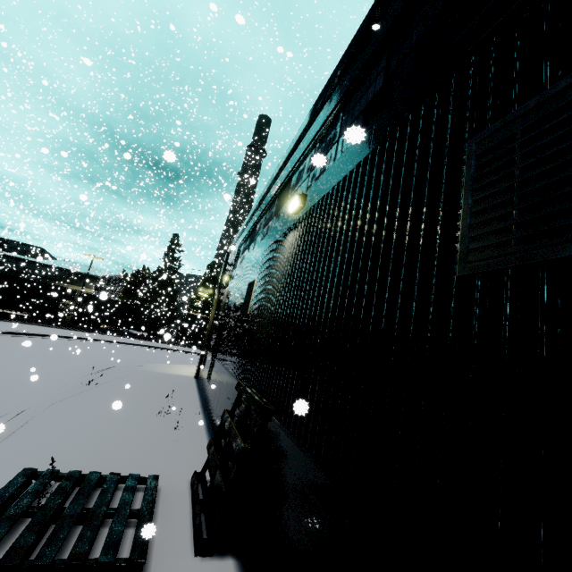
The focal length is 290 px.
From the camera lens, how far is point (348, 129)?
246 centimetres

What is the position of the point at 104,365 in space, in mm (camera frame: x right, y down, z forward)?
(-10096, 4440, 15875)

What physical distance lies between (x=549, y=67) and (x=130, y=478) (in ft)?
21.9

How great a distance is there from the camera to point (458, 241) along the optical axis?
191 centimetres

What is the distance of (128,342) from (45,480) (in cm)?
2797

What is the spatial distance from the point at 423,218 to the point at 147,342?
36822mm

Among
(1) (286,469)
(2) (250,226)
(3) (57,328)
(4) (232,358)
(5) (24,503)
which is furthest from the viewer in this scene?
(3) (57,328)

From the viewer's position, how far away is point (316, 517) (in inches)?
102

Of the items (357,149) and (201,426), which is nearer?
(357,149)

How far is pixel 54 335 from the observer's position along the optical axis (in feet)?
21.0

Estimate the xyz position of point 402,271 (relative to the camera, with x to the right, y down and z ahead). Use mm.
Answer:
(964, -122, 2363)

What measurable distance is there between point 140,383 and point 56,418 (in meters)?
5.47

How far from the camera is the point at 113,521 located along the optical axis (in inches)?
142

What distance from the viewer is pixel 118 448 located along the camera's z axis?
238 inches

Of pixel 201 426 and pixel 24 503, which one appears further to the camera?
pixel 201 426

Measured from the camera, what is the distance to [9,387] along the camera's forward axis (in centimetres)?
925

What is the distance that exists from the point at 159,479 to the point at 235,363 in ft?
9.98

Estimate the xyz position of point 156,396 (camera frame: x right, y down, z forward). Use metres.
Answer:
(-4.88, 4.17, 10.80)

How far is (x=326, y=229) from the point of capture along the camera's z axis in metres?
4.13

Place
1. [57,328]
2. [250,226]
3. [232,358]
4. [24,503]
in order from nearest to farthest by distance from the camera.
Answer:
[24,503]
[232,358]
[250,226]
[57,328]

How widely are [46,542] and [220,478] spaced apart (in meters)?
1.93

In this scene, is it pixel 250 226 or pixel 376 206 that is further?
pixel 250 226

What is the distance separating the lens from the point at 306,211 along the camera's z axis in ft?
17.3
